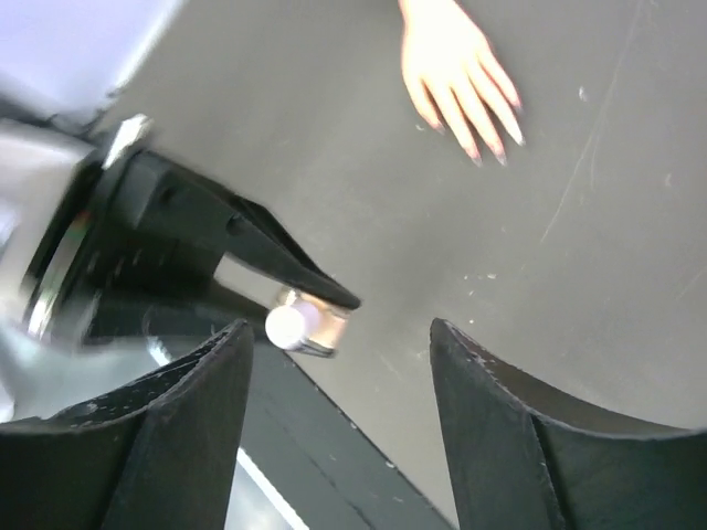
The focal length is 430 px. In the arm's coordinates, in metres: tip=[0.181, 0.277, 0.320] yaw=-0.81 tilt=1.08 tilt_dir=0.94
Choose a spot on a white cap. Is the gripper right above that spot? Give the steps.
White cap: pixel (291, 325)
Going straight down, the gripper lands at: (443, 339)
Offset right in the image ≈ -0.035 m
Offset up in the image ≈ 0.003 m
Image right, in the arm's axes = (cos(yaw), sin(yaw)) = (cos(-0.81), sin(-0.81)) = (0.689, -0.724)
Image up, in the arm's axes = (-sin(yaw), cos(yaw)) = (0.724, 0.689)
Move = offset right * image right + offset up * image up = -0.035 * (0.689, -0.724) + 0.003 * (0.724, 0.689) = (-0.022, 0.027) m
Target = tip + move = (0.181, 0.277) + (-0.022, 0.027) = (0.159, 0.304) m
Length of the move = sqrt((-0.022)^2 + 0.027^2) = 0.035 m
Lined up (within 0.02 m)? 0.035 >= 0.02, so no
